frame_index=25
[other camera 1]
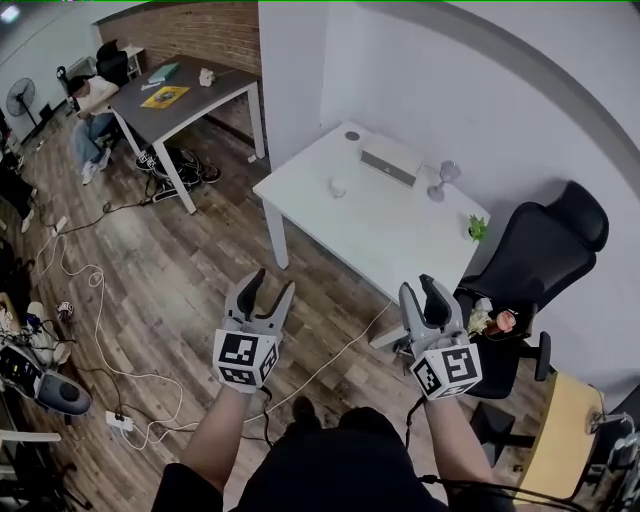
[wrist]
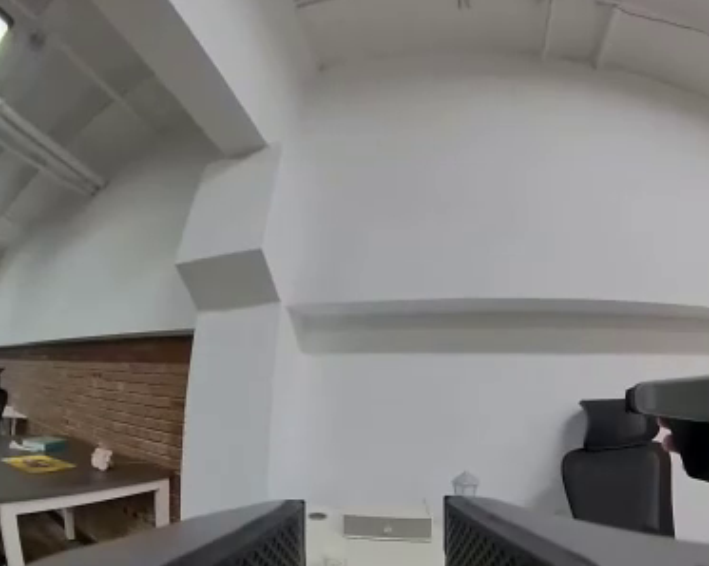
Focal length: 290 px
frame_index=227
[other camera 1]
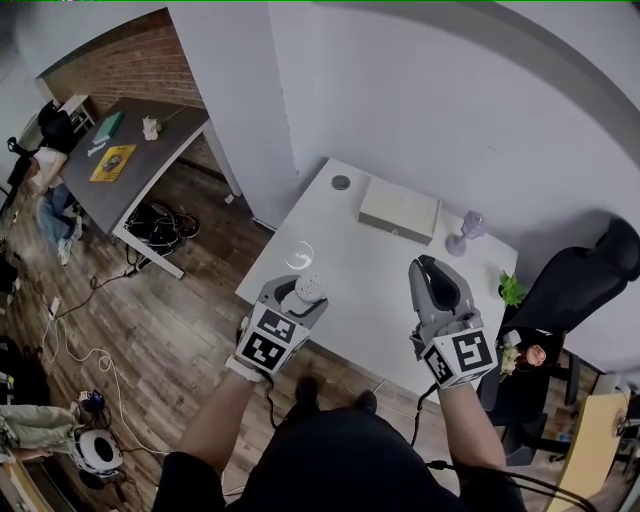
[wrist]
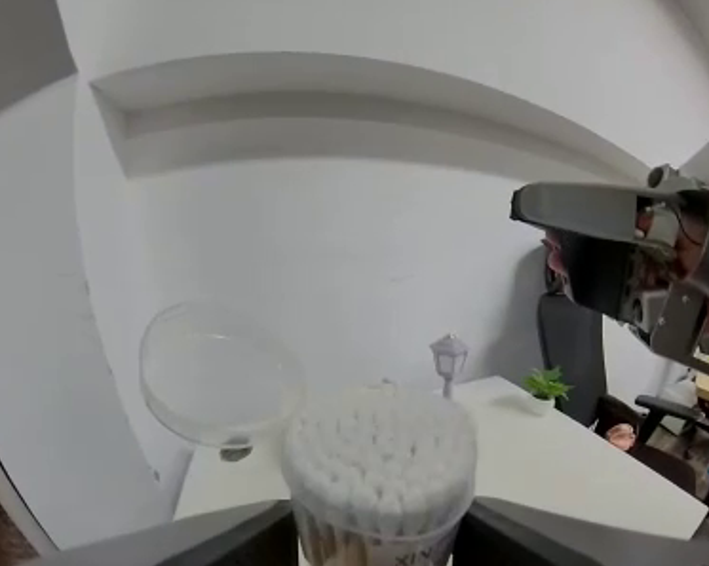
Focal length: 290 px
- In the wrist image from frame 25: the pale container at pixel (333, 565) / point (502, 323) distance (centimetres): 94
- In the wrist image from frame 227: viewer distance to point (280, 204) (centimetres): 64
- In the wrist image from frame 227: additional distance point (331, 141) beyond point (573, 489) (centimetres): 35
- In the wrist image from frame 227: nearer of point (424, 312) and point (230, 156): point (230, 156)
